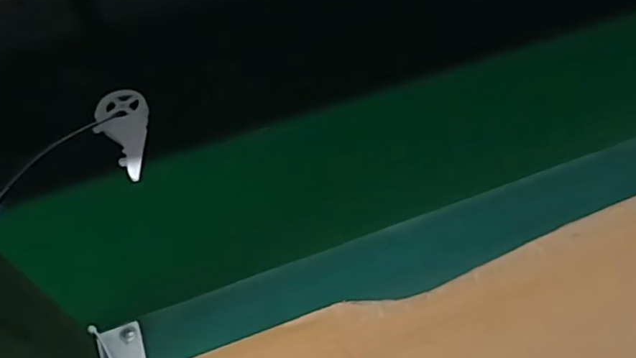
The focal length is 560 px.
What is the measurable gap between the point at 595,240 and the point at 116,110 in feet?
1.34

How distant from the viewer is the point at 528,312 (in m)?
0.39

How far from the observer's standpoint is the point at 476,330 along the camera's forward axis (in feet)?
1.25

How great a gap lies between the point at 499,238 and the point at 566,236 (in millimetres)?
54

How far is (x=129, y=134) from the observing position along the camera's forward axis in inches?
19.43

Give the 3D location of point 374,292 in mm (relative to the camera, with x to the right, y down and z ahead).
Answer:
(41, 82, 403)

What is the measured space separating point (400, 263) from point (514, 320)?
0.09 metres

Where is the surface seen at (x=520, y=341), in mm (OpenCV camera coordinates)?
(138, 110, 377)

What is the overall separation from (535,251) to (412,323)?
0.11m

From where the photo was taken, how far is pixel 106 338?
392mm

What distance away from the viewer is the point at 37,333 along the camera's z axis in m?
0.29

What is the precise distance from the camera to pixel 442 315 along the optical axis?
1.274 feet

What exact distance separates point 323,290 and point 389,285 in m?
0.05

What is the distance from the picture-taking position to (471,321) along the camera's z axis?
383mm

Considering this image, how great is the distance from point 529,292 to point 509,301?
1.7 cm

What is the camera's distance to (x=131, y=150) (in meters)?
0.49

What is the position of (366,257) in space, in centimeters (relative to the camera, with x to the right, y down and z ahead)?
(3.6, 5.7, 40.9)

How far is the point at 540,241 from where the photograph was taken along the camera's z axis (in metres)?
0.42
